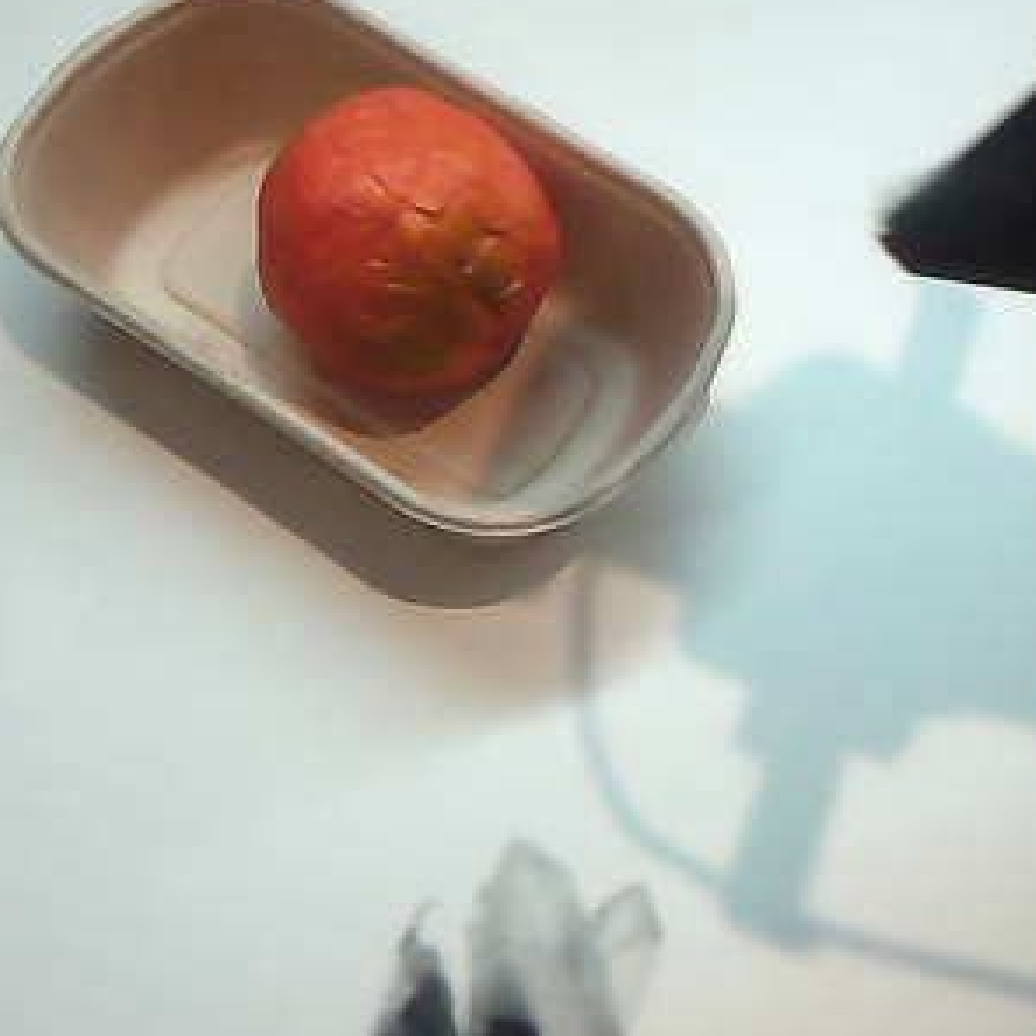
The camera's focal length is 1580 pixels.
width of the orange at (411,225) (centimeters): 7.5
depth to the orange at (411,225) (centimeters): 37.4
